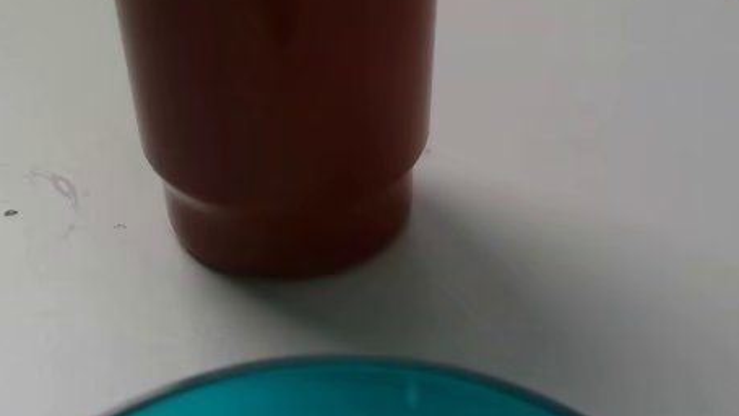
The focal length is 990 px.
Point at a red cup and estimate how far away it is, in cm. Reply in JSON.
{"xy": [272, 72], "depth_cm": 21.3}
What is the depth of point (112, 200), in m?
0.288
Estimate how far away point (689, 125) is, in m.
0.315
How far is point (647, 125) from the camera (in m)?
0.315
